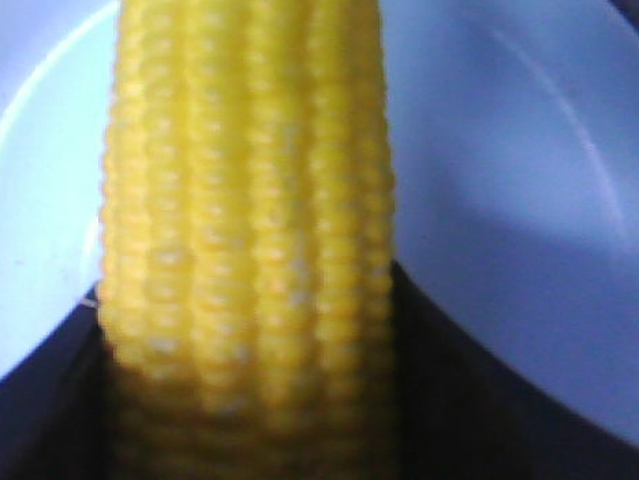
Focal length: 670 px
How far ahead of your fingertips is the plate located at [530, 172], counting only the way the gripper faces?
approx. 1.3 in
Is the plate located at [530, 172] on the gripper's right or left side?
right
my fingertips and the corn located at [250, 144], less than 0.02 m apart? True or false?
false
